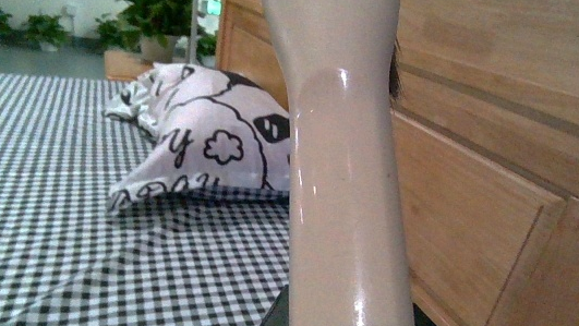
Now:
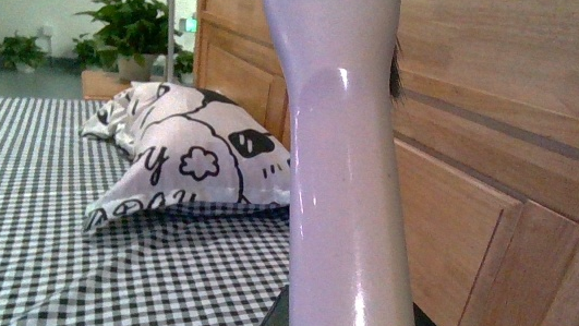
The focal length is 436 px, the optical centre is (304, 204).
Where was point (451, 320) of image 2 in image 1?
[480, 317]
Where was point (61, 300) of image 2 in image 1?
[85, 280]
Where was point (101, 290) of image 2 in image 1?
[124, 272]
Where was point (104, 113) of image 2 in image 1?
[127, 94]
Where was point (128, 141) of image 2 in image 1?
[150, 122]
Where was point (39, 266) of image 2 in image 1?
[63, 245]
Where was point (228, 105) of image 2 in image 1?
[253, 88]
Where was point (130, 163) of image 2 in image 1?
[153, 144]
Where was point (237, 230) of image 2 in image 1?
[259, 216]
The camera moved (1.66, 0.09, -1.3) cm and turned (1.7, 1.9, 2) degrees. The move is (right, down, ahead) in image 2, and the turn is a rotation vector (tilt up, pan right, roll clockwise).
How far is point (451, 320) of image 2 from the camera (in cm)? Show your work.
Match in image 1: (480, 317)
Lens distortion: small
With the camera's turn undone = (480, 317) rotated by (-1.7, -1.9, -2) degrees = (469, 323)
Disparity in x = 469 − 451 = 18 px
Pixels from centre = 469 − 304 = 165 px
Depth = (focal length × move right − pixels from centre × move ahead) / disparity = (436 × 1.66 − 165 × (-1.3)) / 18 = (723.76 − (-214.5)) / 18 = 938.26 / 18 = 52.1 cm
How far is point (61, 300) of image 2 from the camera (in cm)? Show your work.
Match in image 1: (85, 280)
Lens distortion: small
With the camera's turn undone = (85, 280) rotated by (-1.7, -1.9, -2) degrees = (68, 303)
Disparity in x = 68 − 61 = 7 px, too small to triangulate
Depth by eye ≈ 54.1 cm
